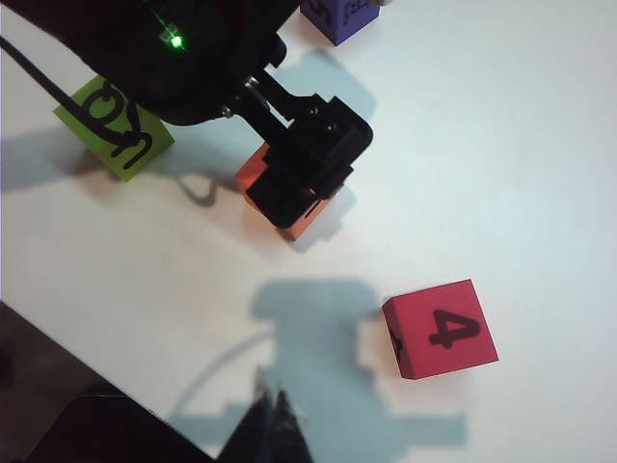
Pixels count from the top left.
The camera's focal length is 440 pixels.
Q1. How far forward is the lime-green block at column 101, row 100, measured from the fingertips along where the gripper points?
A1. 25.1 centimetres

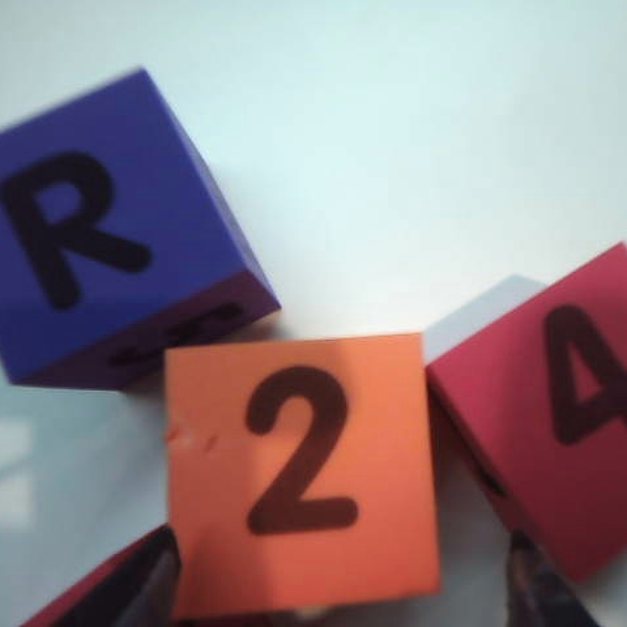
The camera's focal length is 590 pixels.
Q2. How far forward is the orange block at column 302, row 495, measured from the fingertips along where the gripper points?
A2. 1.8 centimetres

